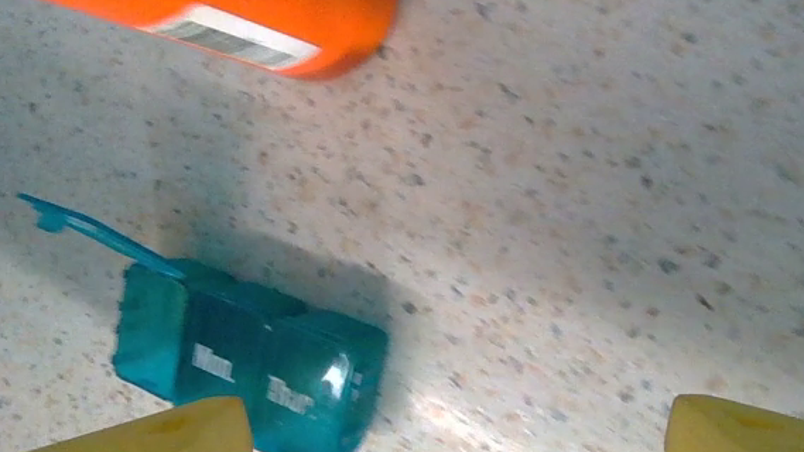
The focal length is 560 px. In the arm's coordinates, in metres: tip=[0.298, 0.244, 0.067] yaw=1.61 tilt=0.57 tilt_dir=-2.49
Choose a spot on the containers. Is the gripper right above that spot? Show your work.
Containers: at (252, 362)
Where the gripper would land: (532, 347)
Error right in the picture ≈ -0.073 m
Error up in the picture ≈ -0.005 m
Picture right, in the arm's axes = (cos(yaw), sin(yaw)) = (cos(1.61), sin(1.61)) = (-0.039, 0.999)
Picture up, in the arm's axes = (-sin(yaw), cos(yaw)) = (-0.999, -0.039)
Move = error right · picture right + error up · picture up = -0.073 · (-0.039, 0.999) + (-0.005) · (-0.999, -0.039) = (0.008, -0.073) m
New position = tip + move = (0.298, 0.244) + (0.008, -0.073) = (0.306, 0.171) m
Length of the move = √(0.008² + (-0.073)²) = 0.073 m
Lined up (within 0.02 m)? 0.073 ≥ 0.02, so no
